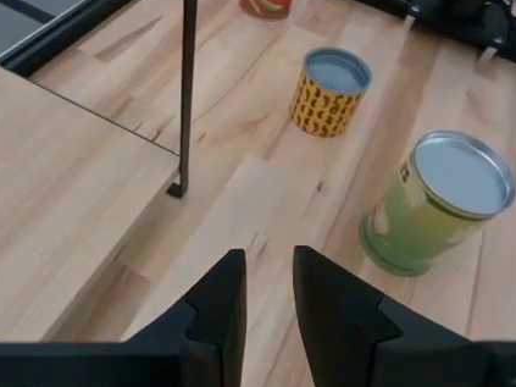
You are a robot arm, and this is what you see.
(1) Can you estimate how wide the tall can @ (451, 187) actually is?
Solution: 6.5 cm
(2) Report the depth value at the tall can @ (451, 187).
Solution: 24.8 cm
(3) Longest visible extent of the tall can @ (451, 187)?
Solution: 11.5 cm
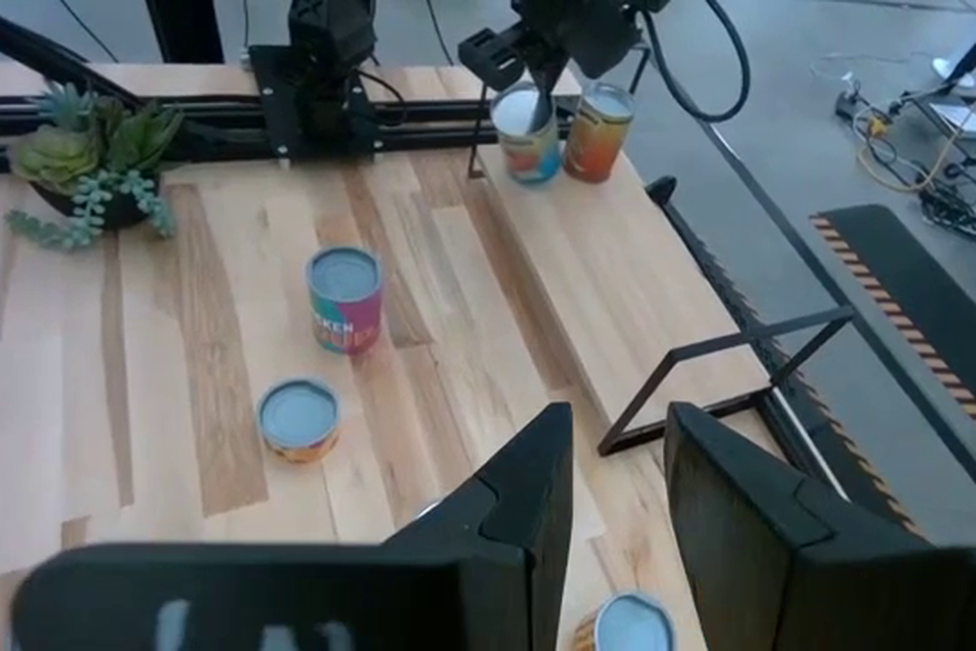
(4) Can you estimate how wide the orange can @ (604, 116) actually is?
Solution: 6.0 cm
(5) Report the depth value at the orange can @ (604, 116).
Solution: 66.5 cm
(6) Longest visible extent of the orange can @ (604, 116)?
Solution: 11.6 cm
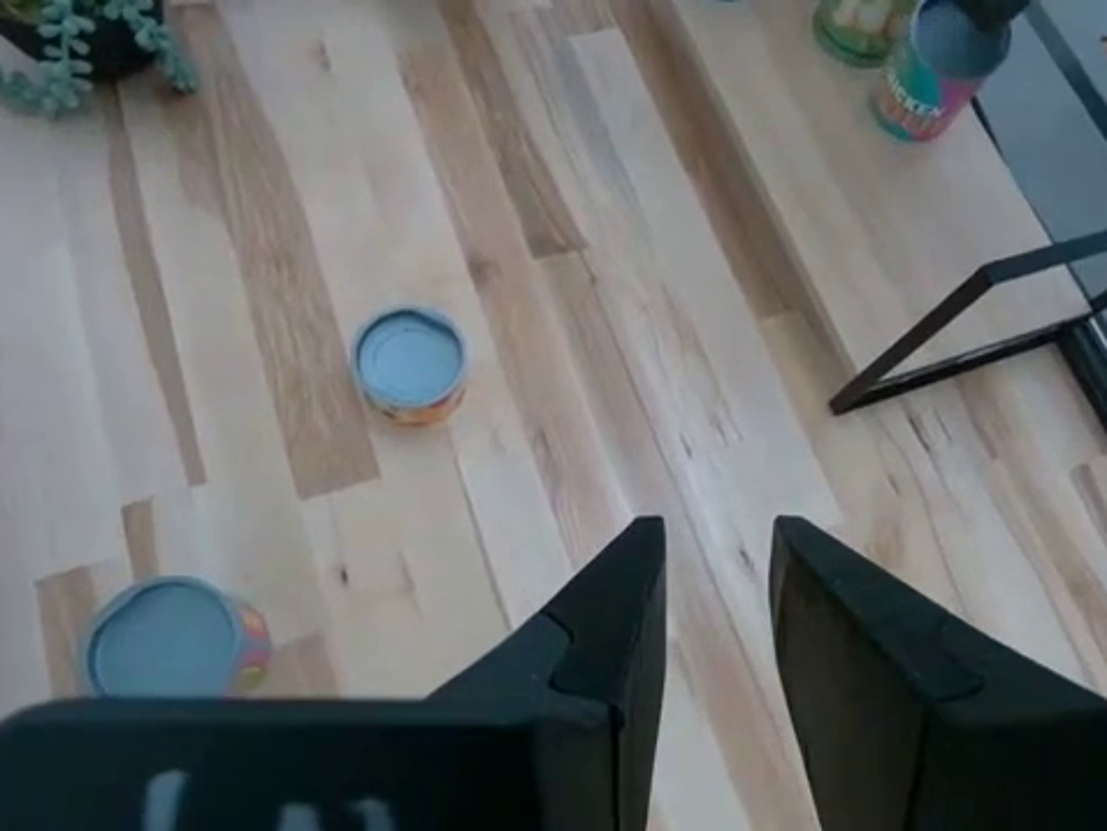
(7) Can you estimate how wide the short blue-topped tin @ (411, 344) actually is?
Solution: 6.3 cm
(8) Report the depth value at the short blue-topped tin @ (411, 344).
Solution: 44.3 cm
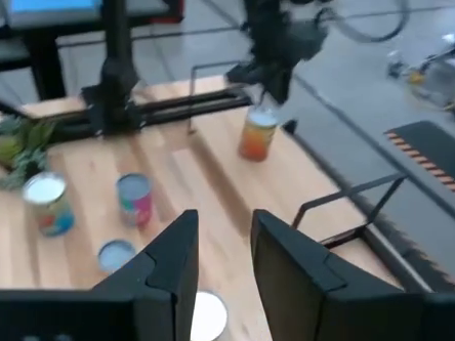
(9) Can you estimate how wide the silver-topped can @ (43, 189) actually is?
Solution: 6.7 cm
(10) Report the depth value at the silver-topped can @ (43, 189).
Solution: 55.3 cm
